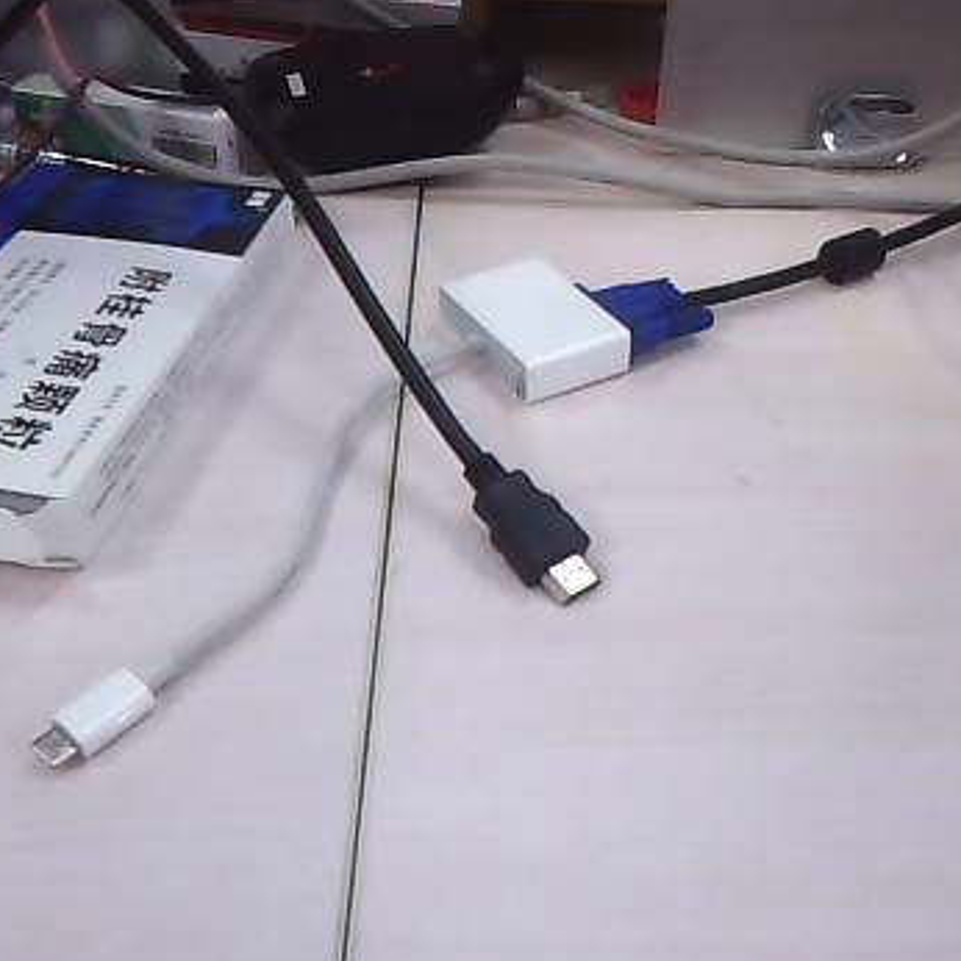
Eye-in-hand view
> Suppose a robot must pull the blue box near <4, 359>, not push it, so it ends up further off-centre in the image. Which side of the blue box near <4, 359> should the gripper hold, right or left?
left
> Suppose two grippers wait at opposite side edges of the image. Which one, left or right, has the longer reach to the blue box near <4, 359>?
right
